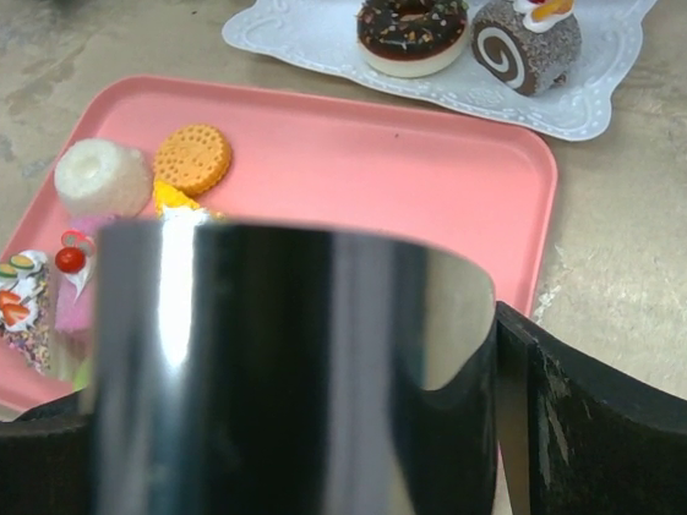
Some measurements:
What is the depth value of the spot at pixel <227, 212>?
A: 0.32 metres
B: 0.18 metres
A: 0.32 metres
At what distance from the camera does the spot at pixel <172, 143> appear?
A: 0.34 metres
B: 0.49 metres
A: 0.34 metres
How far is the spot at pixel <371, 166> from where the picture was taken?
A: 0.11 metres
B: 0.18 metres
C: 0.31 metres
C: 0.31 metres
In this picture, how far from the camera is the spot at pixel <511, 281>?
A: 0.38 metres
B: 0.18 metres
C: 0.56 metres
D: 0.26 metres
D: 0.26 metres
